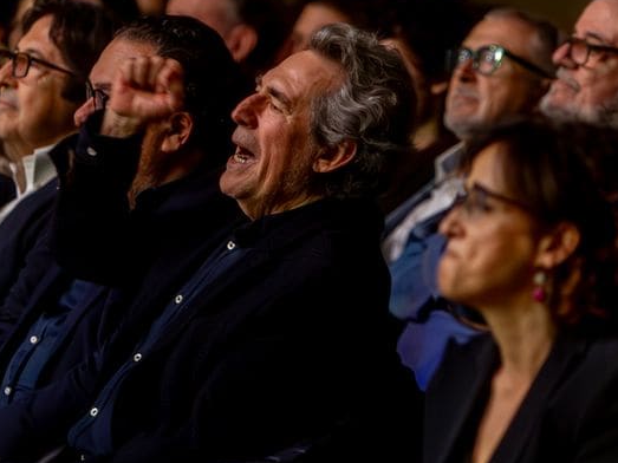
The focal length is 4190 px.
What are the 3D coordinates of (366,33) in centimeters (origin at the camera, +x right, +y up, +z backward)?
(10, 36, -759)

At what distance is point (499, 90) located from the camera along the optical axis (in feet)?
30.8

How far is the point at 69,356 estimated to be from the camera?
7830 millimetres

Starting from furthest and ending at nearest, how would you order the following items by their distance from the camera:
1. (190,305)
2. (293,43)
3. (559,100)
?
1. (293,43)
2. (559,100)
3. (190,305)

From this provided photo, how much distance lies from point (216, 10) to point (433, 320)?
3330 mm

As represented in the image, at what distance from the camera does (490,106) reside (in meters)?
9.36

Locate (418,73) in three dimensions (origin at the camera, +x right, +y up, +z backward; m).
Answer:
(0.26, 0.37, -9.77)

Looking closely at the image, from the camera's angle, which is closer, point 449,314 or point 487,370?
point 487,370

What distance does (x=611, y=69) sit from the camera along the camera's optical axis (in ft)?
29.2

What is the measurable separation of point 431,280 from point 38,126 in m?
0.90

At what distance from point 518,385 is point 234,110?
1.80m

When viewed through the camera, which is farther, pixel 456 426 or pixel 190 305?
pixel 190 305

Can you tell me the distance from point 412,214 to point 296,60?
72.1 inches

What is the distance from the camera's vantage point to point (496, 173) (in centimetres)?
584

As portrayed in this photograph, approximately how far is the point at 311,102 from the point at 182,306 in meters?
0.43

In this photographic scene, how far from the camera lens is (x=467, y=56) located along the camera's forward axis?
9.29 m

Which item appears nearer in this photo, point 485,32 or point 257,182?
point 257,182

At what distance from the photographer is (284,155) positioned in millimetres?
7318

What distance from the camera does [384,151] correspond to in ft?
24.1

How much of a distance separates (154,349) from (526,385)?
1.45 meters

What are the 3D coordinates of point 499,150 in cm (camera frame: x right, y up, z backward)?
(27, 11, -586)

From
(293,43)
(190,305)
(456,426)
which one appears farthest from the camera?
(293,43)

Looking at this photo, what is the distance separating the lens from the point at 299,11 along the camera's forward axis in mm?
11193
